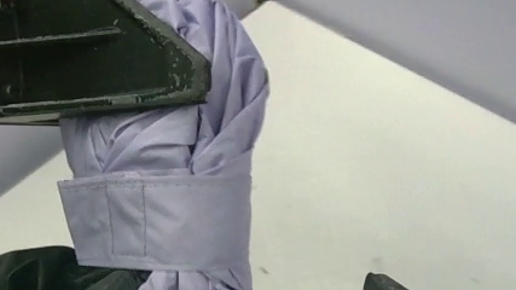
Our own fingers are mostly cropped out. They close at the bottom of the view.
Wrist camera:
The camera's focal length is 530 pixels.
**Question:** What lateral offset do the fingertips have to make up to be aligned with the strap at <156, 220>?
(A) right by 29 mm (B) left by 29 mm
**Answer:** B

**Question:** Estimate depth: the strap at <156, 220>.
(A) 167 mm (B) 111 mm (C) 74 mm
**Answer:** A

